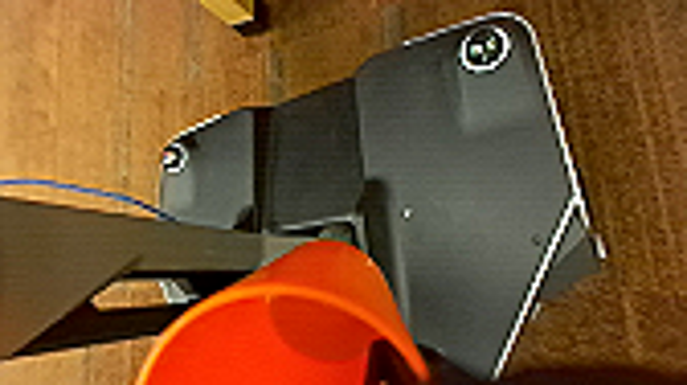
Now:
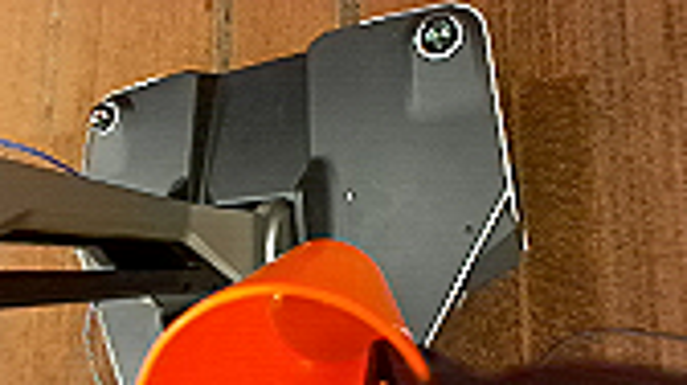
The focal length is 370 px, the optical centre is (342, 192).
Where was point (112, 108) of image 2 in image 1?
[179, 149]
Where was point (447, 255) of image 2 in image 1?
[516, 268]
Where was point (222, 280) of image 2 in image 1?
hidden
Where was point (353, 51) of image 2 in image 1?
[399, 72]
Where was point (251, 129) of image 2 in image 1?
[306, 156]
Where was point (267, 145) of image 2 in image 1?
[323, 170]
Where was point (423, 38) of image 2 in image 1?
[468, 52]
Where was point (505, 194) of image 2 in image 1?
[572, 201]
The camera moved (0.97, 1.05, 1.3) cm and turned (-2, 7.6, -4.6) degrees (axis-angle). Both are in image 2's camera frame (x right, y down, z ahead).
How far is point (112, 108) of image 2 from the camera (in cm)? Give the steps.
In image 1: (179, 149)
Lens distortion: small
Corrected for the turn = (179, 149) rotated by (2, -7.6, 4.6) degrees = (120, 116)
Parallax in x = 120 - 112 = 8 px, too small to triangulate
Depth by eye ~ 61.4 cm
